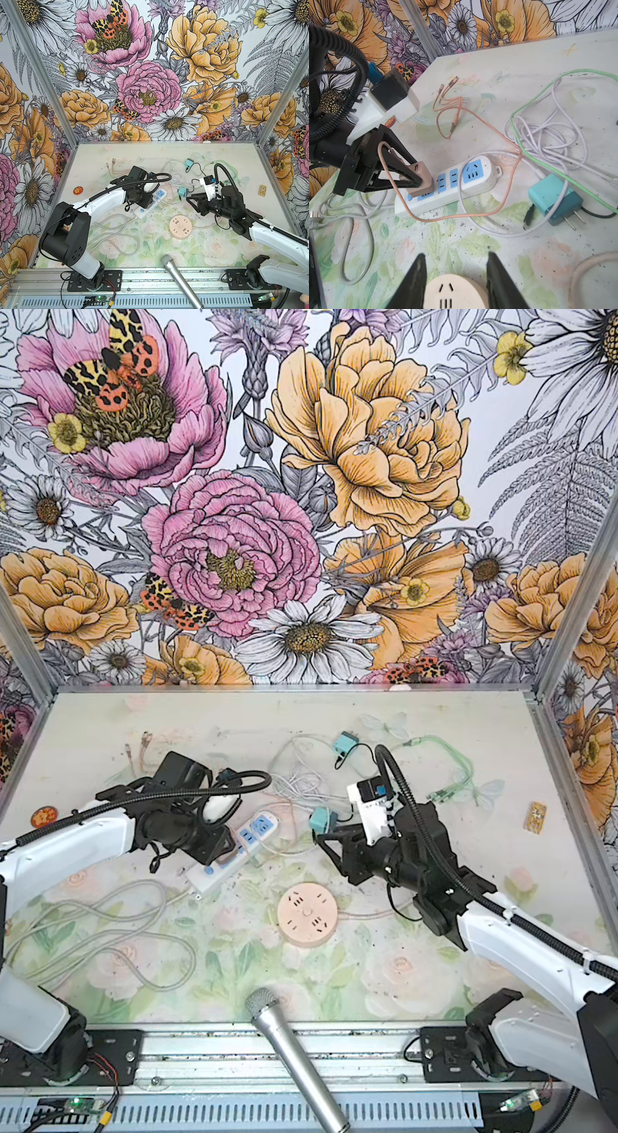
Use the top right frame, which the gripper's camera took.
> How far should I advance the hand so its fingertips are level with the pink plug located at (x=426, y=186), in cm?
16.8cm
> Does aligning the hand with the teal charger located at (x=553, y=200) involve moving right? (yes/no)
Yes
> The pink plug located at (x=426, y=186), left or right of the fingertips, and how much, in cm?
4.3cm to the left
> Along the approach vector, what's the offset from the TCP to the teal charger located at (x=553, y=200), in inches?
3.8in
